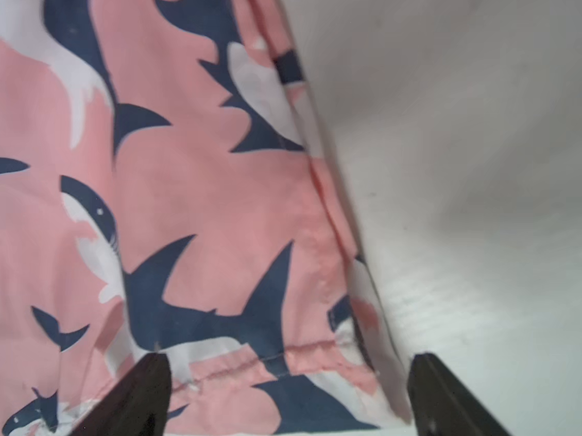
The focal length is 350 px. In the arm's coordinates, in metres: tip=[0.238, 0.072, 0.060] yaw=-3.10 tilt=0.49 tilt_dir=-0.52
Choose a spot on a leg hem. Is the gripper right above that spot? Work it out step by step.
Leg hem: pixel (273, 360)
Spot straight below the gripper: (341, 280)
Error right in the image: about -0.029 m
Error up in the image: about -0.043 m
Image right, in the arm's axes = (cos(yaw), sin(yaw)) = (cos(-3.10), sin(-3.10)) = (-0.999, -0.042)
Image up, in the arm's axes = (-sin(yaw), cos(yaw)) = (0.042, -0.999)
Move = error right * image right + error up * image up = -0.029 * (-0.999, -0.042) + (-0.043) * (0.042, -0.999) = (0.027, 0.044) m
Target = tip + move = (0.238, 0.072) + (0.027, 0.044) = (0.265, 0.116) m
Length of the move = sqrt(0.027^2 + 0.044^2) = 0.052 m
Lined up (within 0.02 m)? 0.052 >= 0.02, so no
